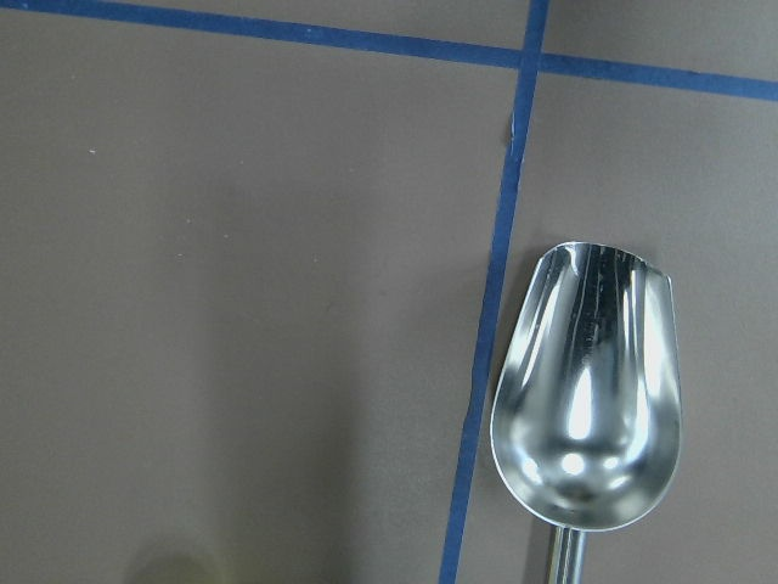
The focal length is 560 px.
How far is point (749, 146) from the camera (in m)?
0.31
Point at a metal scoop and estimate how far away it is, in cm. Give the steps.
Pixel: (587, 410)
Edge pixels: (586, 243), (586, 531)
Span in pixels = 531 - 243 = 288 px
Actual span: about 15.0 cm
Depth = focal length * actual span / span in pixels = 560 * 15.0 / 288 = 29.2 cm
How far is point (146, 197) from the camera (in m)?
0.33
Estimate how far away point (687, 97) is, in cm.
30.6
